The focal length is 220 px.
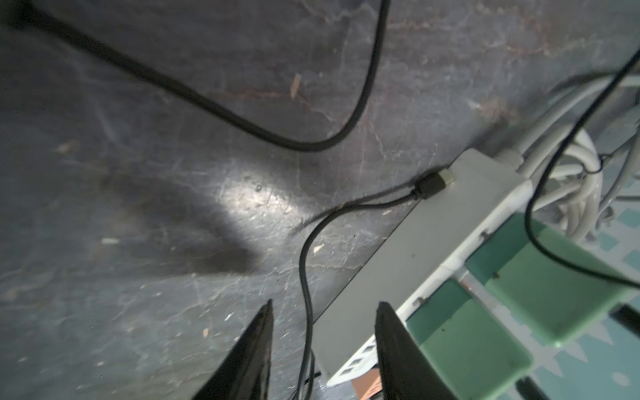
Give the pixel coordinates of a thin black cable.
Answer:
[303,277]

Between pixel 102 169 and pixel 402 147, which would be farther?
pixel 402 147

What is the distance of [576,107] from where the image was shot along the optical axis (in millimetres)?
159

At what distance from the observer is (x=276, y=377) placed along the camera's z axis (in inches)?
6.80

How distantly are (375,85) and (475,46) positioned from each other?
0.047m

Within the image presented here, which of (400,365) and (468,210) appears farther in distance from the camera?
(468,210)

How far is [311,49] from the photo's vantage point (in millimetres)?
62

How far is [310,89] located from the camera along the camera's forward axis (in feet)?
0.223

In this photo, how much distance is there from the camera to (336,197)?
9.8cm

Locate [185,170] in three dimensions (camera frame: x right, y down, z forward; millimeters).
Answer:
(-40, -6, 65)

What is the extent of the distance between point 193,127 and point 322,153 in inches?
1.64

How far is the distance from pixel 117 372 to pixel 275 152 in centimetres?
11.3

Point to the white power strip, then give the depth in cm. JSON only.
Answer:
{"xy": [433, 249], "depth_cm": 11.8}

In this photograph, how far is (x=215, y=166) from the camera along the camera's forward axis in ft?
0.222

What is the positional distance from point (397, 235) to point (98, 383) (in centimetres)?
15.3

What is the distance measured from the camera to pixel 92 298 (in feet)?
0.238

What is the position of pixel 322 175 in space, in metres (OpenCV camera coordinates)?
(0.000, -0.007, 0.088)

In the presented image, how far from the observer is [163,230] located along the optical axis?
71 mm

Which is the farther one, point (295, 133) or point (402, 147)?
point (402, 147)
